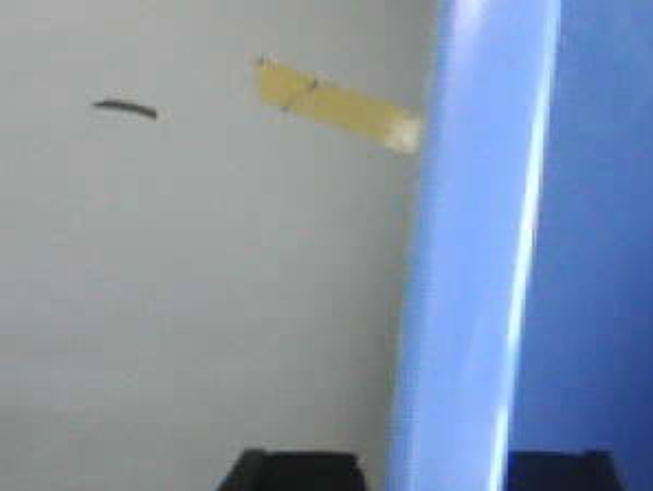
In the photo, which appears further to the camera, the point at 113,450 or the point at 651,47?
the point at 113,450

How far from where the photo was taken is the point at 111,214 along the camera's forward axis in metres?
1.122

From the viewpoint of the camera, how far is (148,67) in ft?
3.692

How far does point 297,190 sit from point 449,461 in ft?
3.752

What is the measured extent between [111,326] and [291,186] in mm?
249

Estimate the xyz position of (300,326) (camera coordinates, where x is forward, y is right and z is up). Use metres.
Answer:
(1.243, -0.030, -0.093)

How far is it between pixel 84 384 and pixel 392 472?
107.7 centimetres

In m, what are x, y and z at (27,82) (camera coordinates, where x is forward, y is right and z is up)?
(1.081, -0.285, 0.156)

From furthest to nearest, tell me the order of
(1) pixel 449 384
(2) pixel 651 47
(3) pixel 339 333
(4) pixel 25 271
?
(3) pixel 339 333 > (4) pixel 25 271 > (2) pixel 651 47 > (1) pixel 449 384

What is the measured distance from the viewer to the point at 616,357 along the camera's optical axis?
161mm

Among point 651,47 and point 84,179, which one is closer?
point 651,47

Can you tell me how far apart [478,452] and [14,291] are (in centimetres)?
104.1

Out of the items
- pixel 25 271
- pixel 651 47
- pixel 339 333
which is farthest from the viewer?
pixel 339 333

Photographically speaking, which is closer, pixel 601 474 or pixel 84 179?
pixel 601 474

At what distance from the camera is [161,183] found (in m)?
1.144

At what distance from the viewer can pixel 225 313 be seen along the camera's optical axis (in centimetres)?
119.4

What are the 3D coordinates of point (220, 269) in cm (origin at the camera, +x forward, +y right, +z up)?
(118.4, -11.3, -2.6)

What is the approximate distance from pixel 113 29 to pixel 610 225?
1007 millimetres

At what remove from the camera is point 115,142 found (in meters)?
1.117

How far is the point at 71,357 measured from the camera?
3.694 ft

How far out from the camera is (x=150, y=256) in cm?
114.8

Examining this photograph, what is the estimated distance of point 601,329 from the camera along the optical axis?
159 millimetres

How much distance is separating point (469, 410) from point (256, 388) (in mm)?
1143
